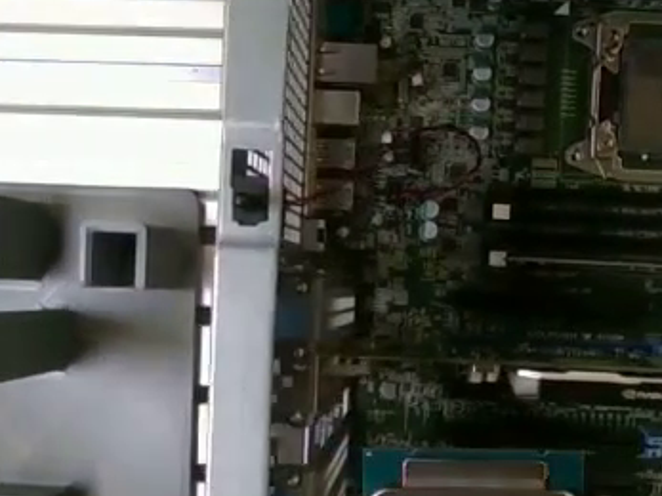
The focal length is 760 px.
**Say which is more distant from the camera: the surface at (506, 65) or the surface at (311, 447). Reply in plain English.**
Out of the surface at (506, 65) and the surface at (311, 447), the one further from the camera is the surface at (506, 65).

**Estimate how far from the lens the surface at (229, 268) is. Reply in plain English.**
Seen from the camera, the surface at (229, 268) lies at a depth of 0.202 m.

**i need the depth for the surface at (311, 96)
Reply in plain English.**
The camera is separated from the surface at (311, 96) by 0.321 m.

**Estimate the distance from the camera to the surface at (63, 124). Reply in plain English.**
In camera coordinates, the surface at (63, 124) has a depth of 0.396 m.

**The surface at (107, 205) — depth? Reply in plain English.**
From where the picture was taken, the surface at (107, 205) is about 0.386 m away.

